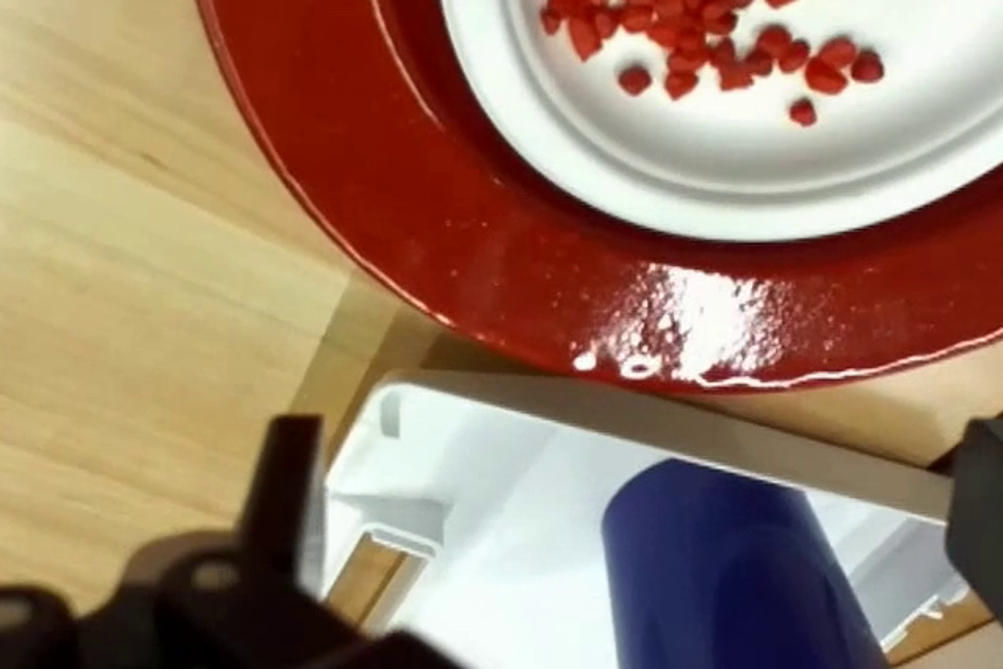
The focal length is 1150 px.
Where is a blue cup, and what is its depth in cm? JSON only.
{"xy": [746, 640], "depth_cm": 30.6}
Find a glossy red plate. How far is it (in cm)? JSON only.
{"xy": [599, 298], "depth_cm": 28.5}
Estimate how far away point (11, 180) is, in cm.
27.4
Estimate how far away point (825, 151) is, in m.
0.269
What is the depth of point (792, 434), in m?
0.351
